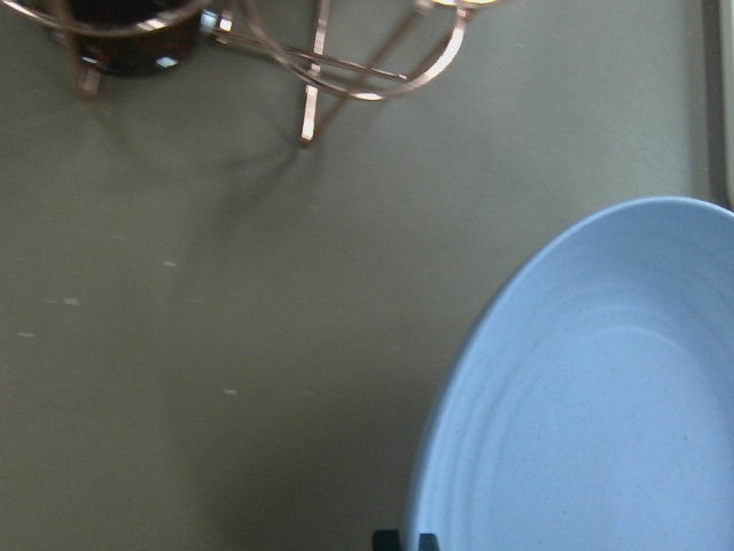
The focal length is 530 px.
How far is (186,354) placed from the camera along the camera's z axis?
23.0cm

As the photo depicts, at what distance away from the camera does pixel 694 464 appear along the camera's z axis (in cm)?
21.7

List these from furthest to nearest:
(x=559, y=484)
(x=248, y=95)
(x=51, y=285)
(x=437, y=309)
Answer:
(x=437, y=309)
(x=248, y=95)
(x=51, y=285)
(x=559, y=484)

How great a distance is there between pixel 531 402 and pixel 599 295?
0.164 feet

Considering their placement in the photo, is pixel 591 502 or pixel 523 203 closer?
pixel 591 502

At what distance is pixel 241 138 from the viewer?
24.9cm

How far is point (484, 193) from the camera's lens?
0.292 meters

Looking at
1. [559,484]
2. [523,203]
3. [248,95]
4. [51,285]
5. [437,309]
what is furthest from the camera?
[523,203]

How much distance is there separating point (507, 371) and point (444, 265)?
0.101m

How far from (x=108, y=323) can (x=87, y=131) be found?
0.082m

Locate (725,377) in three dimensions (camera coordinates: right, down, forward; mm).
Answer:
(153, 43, 227)

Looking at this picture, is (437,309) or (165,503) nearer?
(165,503)

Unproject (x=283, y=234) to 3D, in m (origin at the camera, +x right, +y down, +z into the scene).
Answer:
(-0.039, -0.020, 0.250)

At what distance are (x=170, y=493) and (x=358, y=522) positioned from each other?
0.280 feet

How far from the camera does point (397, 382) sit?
26.1 centimetres

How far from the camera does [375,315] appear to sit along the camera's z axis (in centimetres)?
26.1

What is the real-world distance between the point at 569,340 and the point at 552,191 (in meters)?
0.133

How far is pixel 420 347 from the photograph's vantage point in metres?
0.267

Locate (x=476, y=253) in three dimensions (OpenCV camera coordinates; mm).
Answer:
(59, -13, 285)

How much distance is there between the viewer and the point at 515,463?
0.616ft

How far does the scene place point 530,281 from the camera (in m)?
0.177

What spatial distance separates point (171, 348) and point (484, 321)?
13.9 centimetres

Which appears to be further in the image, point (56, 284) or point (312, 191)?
point (312, 191)
